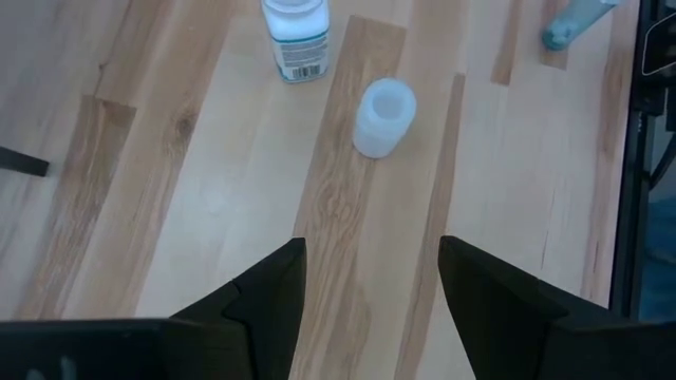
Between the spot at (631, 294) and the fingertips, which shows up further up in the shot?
the fingertips

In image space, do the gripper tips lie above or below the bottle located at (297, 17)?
below

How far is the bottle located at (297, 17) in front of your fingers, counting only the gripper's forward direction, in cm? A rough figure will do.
11

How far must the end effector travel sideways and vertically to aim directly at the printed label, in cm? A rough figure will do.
4 to the left, 6 up

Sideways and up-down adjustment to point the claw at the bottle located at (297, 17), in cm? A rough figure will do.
3 to the left, 8 up

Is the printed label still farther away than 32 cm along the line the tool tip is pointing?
no

